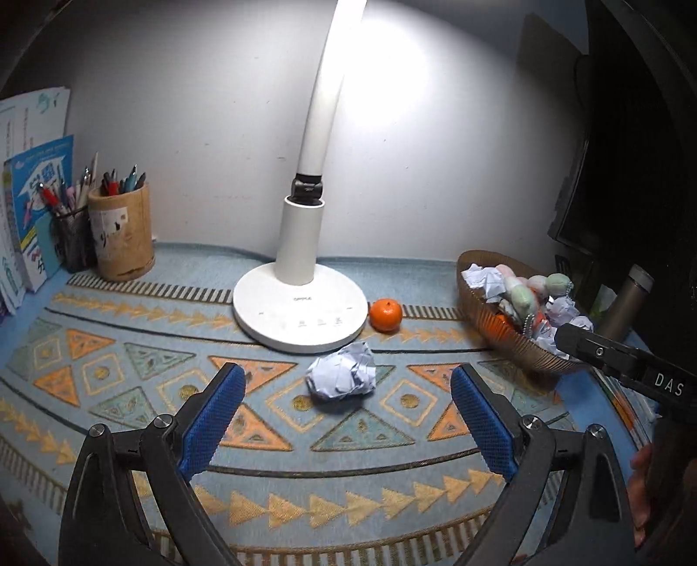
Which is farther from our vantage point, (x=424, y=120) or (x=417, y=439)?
(x=424, y=120)

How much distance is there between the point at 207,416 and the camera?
0.073 m

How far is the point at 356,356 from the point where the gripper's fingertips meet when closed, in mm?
98

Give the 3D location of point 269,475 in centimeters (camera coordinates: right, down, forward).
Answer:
(-5.3, 13.1, 15.1)

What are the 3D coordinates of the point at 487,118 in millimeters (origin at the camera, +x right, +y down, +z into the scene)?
(210, -256, 296)

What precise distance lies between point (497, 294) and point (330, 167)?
10.67 inches

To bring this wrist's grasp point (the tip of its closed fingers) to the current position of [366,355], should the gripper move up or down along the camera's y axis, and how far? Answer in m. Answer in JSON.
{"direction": "down", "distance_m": 0.022}

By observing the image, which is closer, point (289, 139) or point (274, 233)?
point (289, 139)

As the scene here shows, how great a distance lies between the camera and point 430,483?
0.163m

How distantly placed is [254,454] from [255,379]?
0.237 ft

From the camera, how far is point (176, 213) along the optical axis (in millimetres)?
322

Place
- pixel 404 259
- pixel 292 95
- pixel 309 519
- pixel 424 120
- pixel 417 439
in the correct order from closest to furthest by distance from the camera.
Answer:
pixel 309 519 → pixel 417 439 → pixel 292 95 → pixel 424 120 → pixel 404 259

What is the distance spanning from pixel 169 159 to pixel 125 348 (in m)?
0.252

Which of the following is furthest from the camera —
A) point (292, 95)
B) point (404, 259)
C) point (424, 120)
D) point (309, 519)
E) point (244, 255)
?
point (404, 259)

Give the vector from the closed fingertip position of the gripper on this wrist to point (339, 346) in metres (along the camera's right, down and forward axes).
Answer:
(-0.006, 0.022, 0.138)

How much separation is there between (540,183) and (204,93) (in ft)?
1.805

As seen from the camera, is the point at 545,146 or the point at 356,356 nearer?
the point at 356,356

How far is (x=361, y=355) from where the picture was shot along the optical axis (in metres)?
0.230

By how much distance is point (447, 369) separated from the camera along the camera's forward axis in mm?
275

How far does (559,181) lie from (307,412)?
0.559m

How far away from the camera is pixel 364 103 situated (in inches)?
11.00

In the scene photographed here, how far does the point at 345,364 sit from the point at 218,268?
24.1 cm

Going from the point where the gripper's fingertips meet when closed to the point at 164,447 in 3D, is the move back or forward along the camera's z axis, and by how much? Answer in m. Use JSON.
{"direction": "back", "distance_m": 0.078}

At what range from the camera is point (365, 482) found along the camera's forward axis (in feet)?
0.526

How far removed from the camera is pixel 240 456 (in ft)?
0.516

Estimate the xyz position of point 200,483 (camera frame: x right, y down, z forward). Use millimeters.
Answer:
(-101, 134, 130)

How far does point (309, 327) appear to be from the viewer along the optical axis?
267 millimetres
